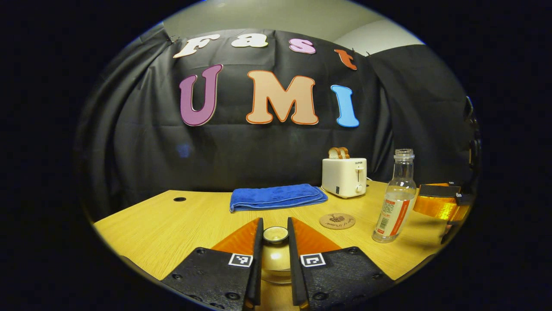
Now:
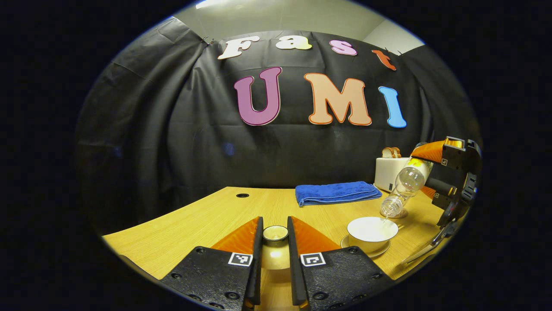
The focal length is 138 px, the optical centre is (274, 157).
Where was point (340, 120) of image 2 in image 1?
[282, 119]
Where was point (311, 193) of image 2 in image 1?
[245, 198]
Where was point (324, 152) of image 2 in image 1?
[262, 153]
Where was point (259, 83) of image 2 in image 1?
[201, 81]
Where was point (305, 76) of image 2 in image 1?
[249, 73]
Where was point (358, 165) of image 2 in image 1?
[302, 166]
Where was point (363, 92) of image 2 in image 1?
[311, 90]
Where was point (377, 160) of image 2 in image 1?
[324, 161]
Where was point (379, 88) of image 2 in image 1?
[332, 86]
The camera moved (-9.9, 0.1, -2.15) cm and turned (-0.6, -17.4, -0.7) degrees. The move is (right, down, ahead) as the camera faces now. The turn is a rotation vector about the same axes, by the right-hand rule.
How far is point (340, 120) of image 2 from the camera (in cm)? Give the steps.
Match in image 1: (282, 119)
Lens distortion: too large to triangulate
Estimated depth ≈ 58.4 cm
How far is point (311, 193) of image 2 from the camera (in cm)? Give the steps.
Match in image 1: (245, 198)
Lens distortion: too large to triangulate
Estimated depth ≈ 48.7 cm
